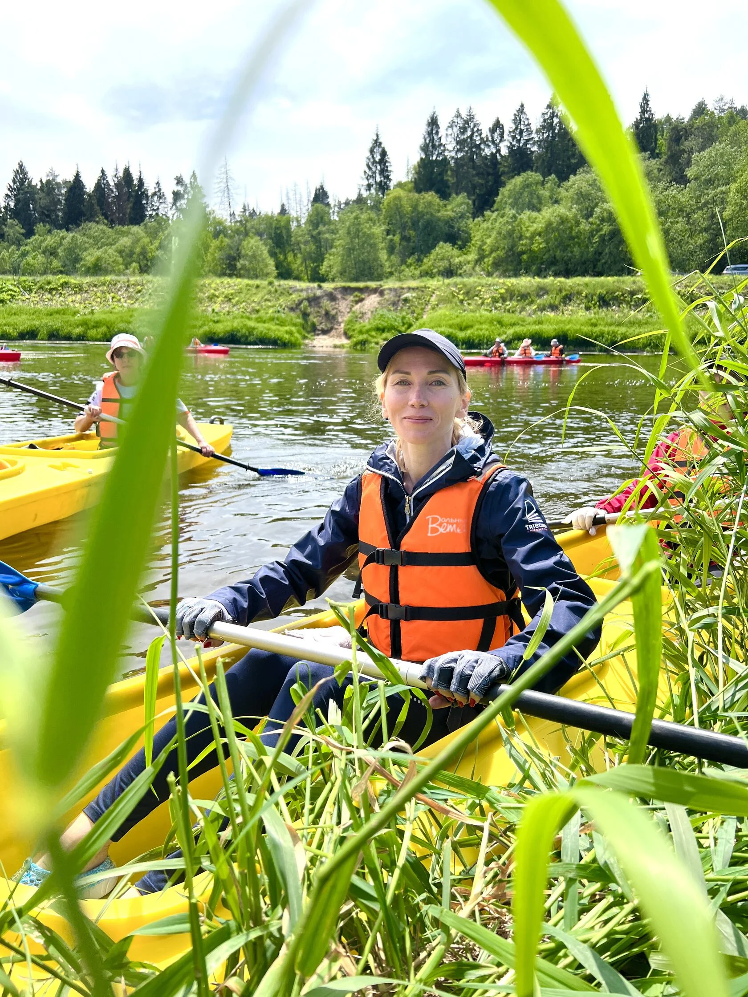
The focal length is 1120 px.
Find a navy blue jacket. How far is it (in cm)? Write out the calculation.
Pixel: (496, 553)
Opposite edges: (217, 589), (571, 562)
Size in pixels = sqrt((571 - 217)^2 + (589 - 562)^2) = 355 px
Actual size ≈ 61.7 cm
Depth = focal length * actual size / size in pixels = 1120 * 61.7 / 355 = 194.7 cm
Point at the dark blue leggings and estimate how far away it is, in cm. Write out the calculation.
Pixel: (248, 705)
Opposite edges: (84, 810), (455, 711)
Size in pixels = sqrt((455 - 84)^2 + (810 - 711)^2) = 384 px
Actual size ≈ 60.1 cm
Depth = focal length * actual size / size in pixels = 1120 * 60.1 / 384 = 175.3 cm
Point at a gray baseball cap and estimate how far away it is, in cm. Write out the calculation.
Pixel: (421, 341)
Opposite edges: (382, 346), (461, 353)
Size in pixels = sqrt((461 - 382)^2 + (353 - 346)^2) = 79 px
Actual size ≈ 14.5 cm
Depth = focal length * actual size / size in pixels = 1120 * 14.5 / 79 = 205.6 cm
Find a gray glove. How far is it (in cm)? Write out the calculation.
Pixel: (465, 673)
Opposite edges: (419, 676), (511, 670)
Size in pixels = sqrt((511 - 419)^2 + (676 - 670)^2) = 92 px
Actual size ≈ 12.7 cm
Depth = focal length * actual size / size in pixels = 1120 * 12.7 / 92 = 154.6 cm
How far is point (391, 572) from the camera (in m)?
1.973
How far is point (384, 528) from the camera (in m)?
2.011
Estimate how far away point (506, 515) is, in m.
1.879
